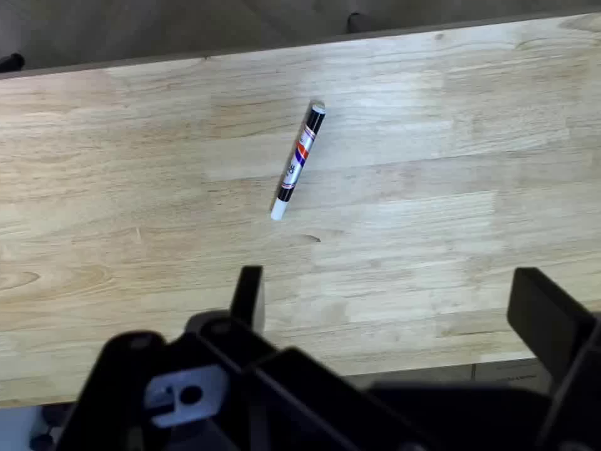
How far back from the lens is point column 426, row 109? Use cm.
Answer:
In this image, the depth of point column 426, row 109 is roughly 49.7cm.
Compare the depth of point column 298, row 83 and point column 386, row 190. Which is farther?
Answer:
Of point column 298, row 83 and point column 386, row 190, the one sitting further away is point column 386, row 190.
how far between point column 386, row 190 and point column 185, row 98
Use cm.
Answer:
Point column 386, row 190 and point column 185, row 98 are 25.2cm apart.
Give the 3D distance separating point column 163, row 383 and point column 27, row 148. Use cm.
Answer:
The straight-line distance between point column 163, row 383 and point column 27, row 148 is 49.6cm.
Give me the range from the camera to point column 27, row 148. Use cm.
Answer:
The camera depth at point column 27, row 148 is 50.7cm.
